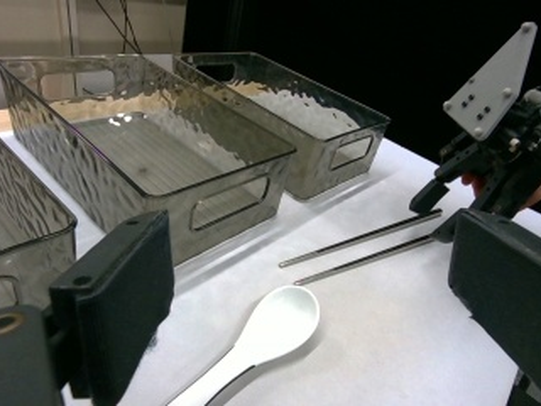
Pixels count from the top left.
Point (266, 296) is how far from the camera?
about 10.5 inches
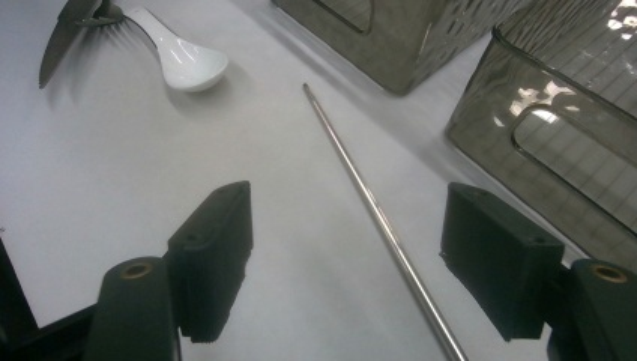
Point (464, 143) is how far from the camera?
about 7.8 inches
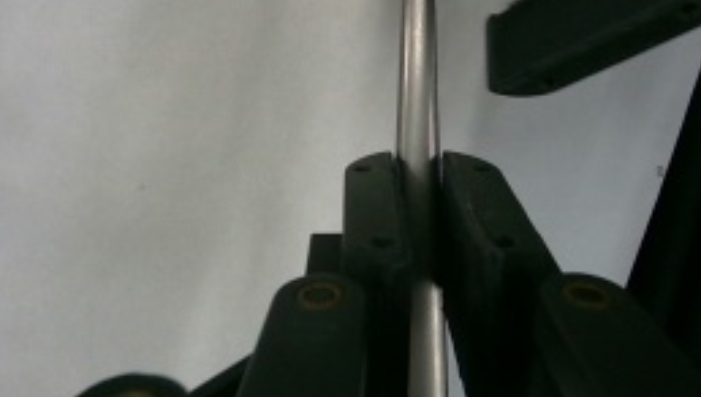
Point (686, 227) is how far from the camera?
about 8.9 inches
